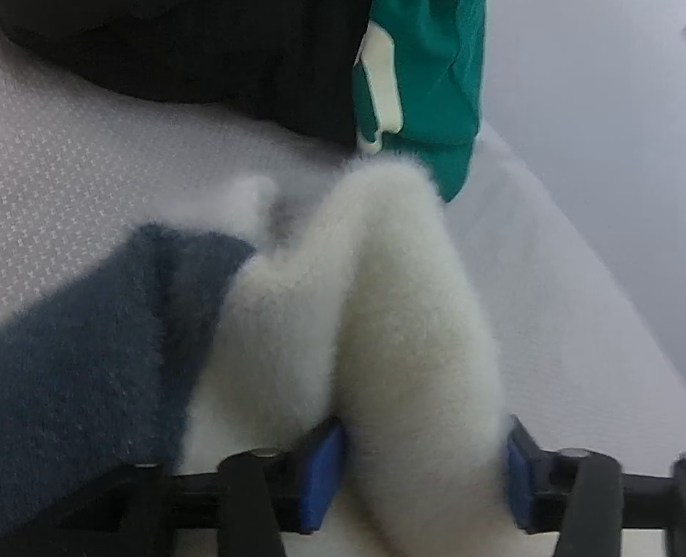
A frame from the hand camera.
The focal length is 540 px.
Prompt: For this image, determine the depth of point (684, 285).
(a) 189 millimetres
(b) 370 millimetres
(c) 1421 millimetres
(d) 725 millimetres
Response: c

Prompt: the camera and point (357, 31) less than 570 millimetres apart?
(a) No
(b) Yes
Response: b

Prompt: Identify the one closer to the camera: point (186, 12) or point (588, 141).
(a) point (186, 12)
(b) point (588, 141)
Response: a

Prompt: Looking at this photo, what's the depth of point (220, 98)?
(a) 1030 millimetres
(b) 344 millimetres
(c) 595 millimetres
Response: b

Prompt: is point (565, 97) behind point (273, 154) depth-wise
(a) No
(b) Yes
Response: b

